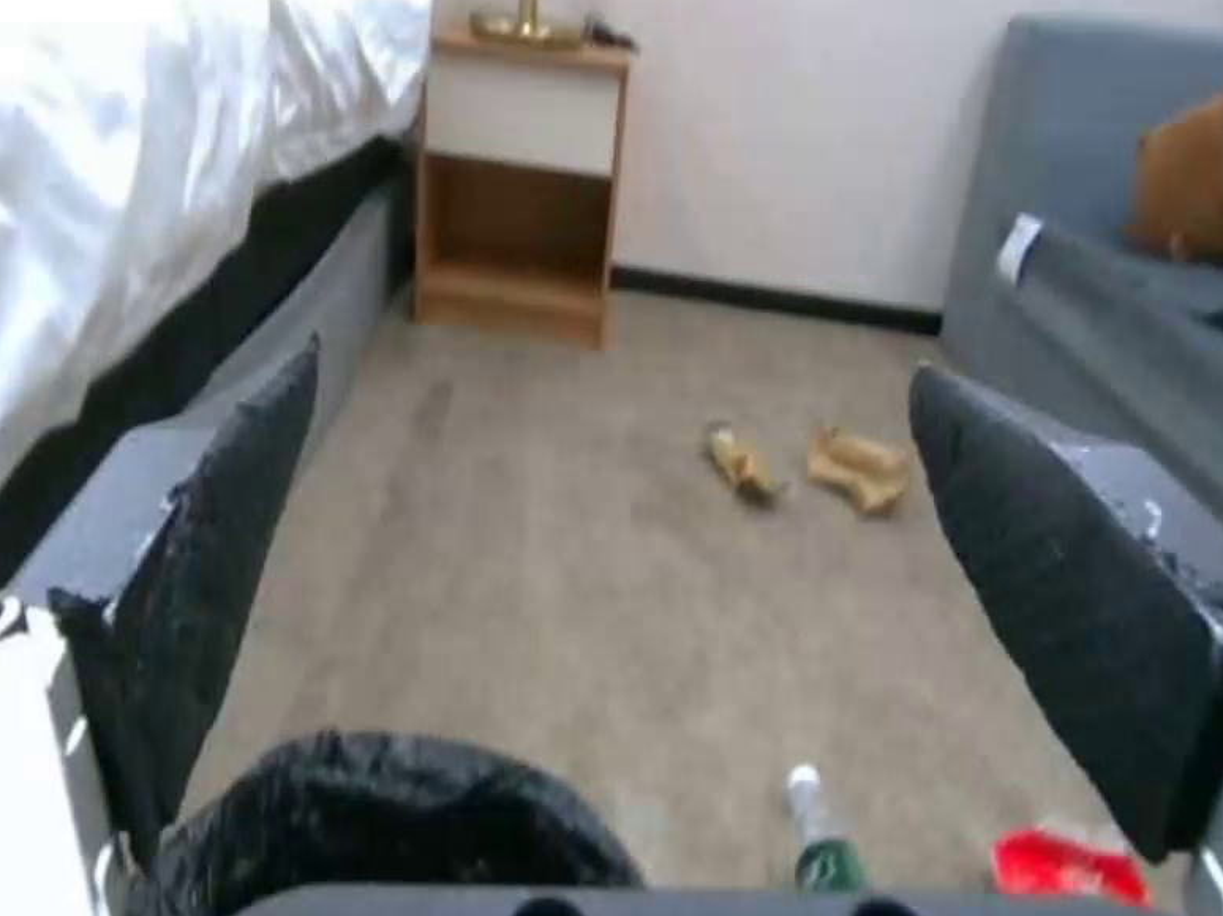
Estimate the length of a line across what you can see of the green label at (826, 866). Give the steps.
Physical size ≈ 5.2 cm
Endpoints: (797, 866), (860, 866)
Size in the image = 860 - 797 = 63 px
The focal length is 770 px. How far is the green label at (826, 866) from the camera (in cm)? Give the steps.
Depth = focal length * physical size / size in the image = 770 * 5.2 / 63 = 63.6 cm
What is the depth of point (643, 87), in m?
1.760
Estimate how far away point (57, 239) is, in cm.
49.9
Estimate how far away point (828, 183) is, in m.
1.792
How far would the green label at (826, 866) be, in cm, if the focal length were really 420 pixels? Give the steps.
Depth = focal length * physical size / size in the image = 420 * 5.2 / 63 = 34.7 cm
